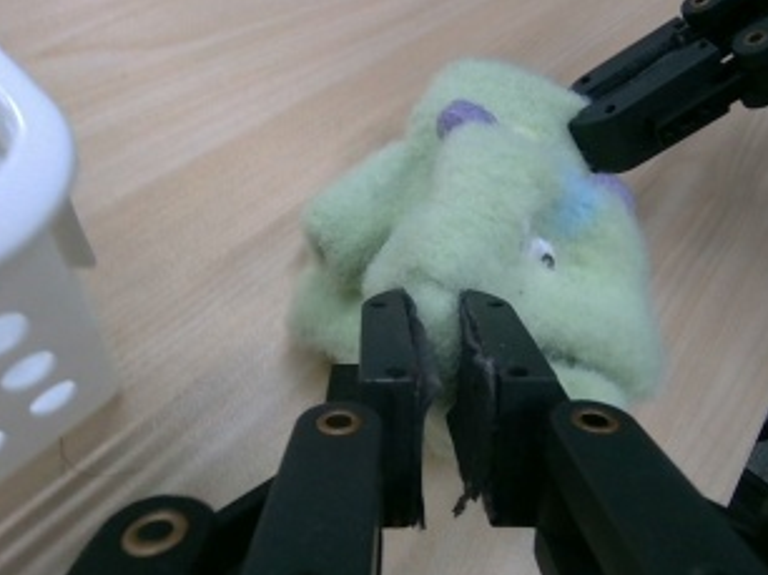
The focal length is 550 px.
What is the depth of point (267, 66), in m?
0.208
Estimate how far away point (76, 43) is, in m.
0.194
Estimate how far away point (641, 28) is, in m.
0.283
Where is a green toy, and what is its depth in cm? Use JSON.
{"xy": [485, 232], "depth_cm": 10.0}
